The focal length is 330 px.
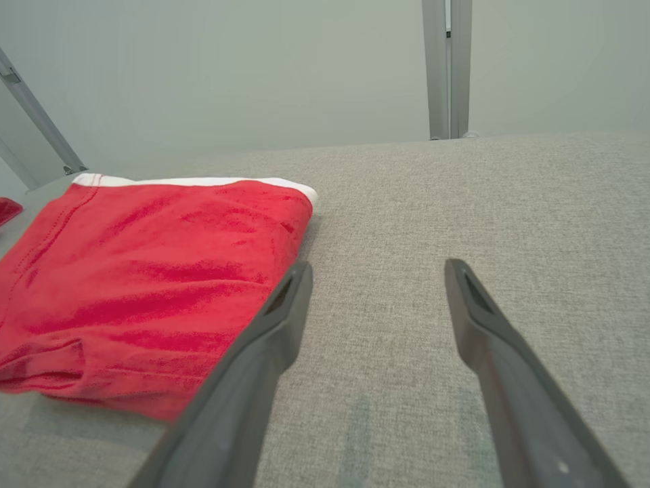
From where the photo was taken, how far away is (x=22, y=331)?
170 mm

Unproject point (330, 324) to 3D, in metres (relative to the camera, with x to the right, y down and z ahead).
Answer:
(0.003, 0.045, 0.187)

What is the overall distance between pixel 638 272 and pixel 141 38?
0.865 m

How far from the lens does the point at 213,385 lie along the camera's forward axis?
68mm

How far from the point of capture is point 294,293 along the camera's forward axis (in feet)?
0.304

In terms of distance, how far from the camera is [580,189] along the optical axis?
0.221 metres

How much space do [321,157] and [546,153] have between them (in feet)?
0.729

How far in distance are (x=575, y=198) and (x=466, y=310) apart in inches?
7.83

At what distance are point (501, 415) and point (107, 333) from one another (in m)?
0.160

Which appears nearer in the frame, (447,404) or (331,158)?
(447,404)

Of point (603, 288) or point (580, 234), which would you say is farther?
point (580, 234)

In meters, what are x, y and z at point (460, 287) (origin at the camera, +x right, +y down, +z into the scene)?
(0.038, 0.012, 0.089)

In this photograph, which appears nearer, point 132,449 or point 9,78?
point 132,449

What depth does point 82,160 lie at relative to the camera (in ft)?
3.294

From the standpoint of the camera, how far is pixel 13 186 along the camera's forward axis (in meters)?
0.889

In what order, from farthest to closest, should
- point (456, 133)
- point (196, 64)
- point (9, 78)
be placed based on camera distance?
point (9, 78) > point (196, 64) > point (456, 133)

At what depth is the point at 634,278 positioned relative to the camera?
158 millimetres

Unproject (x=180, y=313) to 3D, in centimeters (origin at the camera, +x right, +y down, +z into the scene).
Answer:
(-7.0, 3.4, 17.2)

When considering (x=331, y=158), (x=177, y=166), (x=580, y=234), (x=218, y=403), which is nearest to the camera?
(x=218, y=403)

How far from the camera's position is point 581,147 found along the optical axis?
0.889 feet

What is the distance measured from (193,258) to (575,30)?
613 mm

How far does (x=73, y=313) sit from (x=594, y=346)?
0.811 ft

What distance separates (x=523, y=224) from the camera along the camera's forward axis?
208 mm
